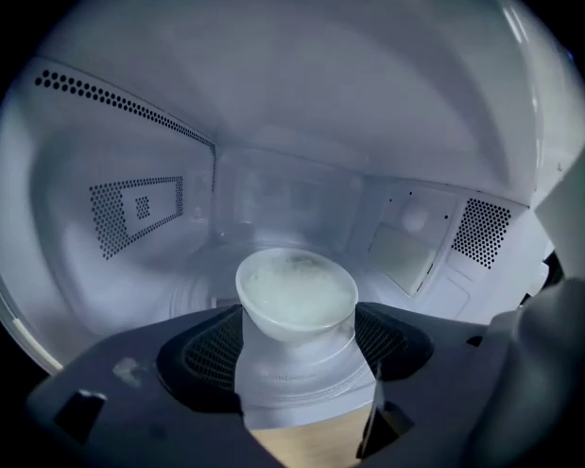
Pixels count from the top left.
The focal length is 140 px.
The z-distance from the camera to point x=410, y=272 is 0.154 m.
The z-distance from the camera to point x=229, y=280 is 0.166 m.
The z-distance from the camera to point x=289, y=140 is 0.181 m.
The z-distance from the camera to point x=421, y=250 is 0.143 m.
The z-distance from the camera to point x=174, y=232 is 0.148 m.
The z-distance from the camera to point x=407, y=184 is 0.163 m.
